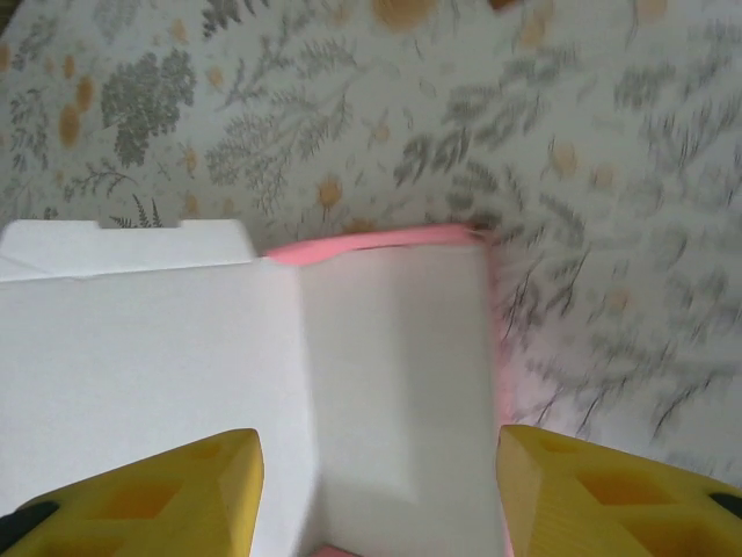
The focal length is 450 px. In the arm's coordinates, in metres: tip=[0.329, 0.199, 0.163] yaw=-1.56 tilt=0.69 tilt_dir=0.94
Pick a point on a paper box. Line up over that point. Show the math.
Paper box: at (151, 341)
Going straight down, the gripper lands at: (547, 337)
Error right in the picture ≈ -0.165 m
Error up in the picture ≈ 0.000 m
Picture right, in the arm's axes = (cos(yaw), sin(yaw)) = (cos(-1.56), sin(-1.56)) = (0.011, -1.000)
Picture up, in the arm's axes = (-sin(yaw), cos(yaw)) = (1.000, 0.011)
Move = error right * picture right + error up * picture up = -0.165 * (0.011, -1.000) + 0.000 * (1.000, 0.011) = (-0.002, 0.165) m
New position = tip + move = (0.329, 0.199) + (-0.002, 0.165) = (0.327, 0.364) m
Distance to move = sqrt((-0.002)^2 + 0.165^2) = 0.165 m
Lined up already (within 0.02 m)? 0.165 >= 0.02, so no
